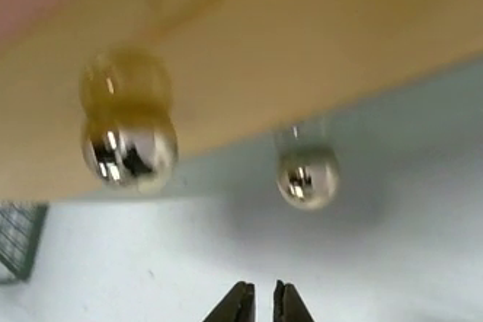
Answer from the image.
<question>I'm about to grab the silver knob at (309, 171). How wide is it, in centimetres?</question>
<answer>2.1 centimeters</answer>
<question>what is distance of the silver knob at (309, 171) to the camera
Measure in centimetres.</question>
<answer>19.6 centimeters</answer>
